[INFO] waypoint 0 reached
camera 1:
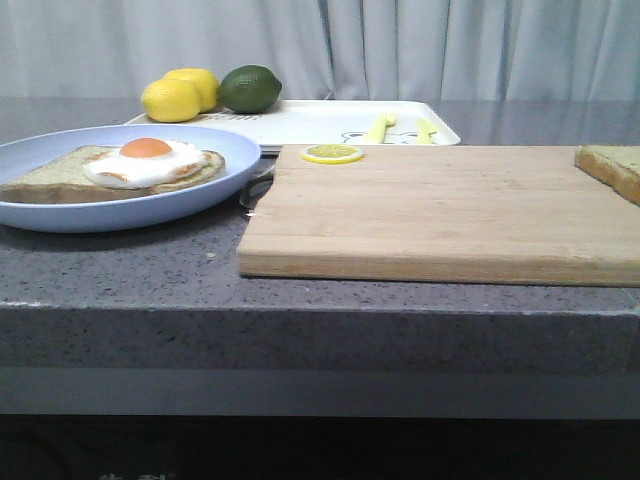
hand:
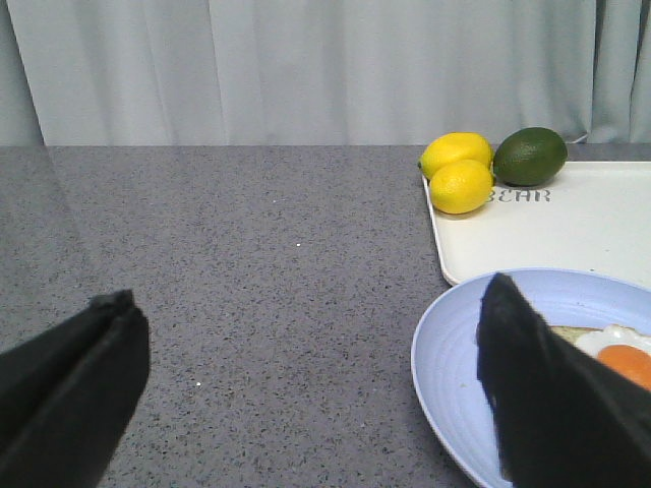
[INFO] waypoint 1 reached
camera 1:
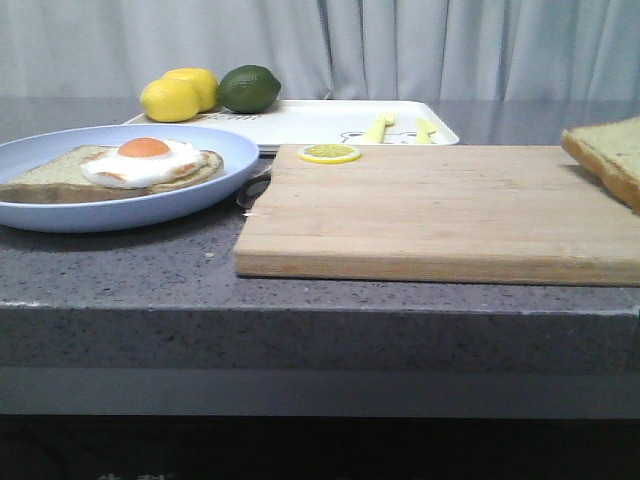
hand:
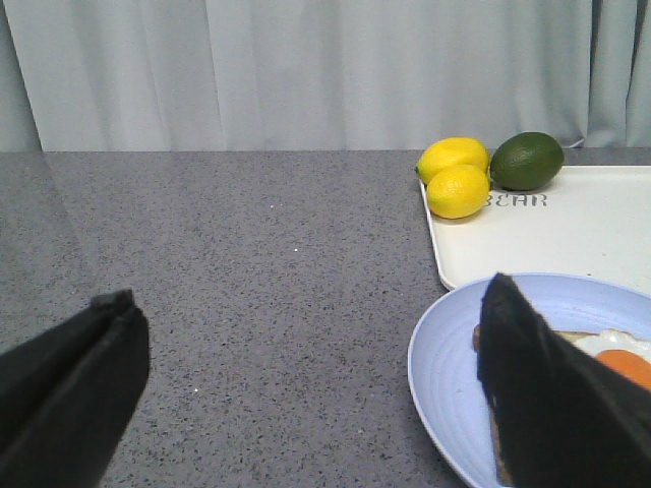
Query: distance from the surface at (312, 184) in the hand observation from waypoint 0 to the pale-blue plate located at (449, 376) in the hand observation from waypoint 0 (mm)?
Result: Looks like 344 millimeters.
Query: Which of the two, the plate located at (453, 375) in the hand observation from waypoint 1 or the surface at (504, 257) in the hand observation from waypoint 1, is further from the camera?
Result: The surface at (504, 257) in the hand observation from waypoint 1 sits farther back.
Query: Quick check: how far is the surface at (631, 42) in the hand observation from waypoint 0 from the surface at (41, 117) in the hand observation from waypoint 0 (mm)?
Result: Best guess: 833 millimeters.
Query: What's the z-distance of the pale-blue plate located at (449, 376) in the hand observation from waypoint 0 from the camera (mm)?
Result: About 348 millimeters from the camera.
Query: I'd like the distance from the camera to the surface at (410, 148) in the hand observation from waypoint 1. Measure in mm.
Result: Maybe 748 millimeters.
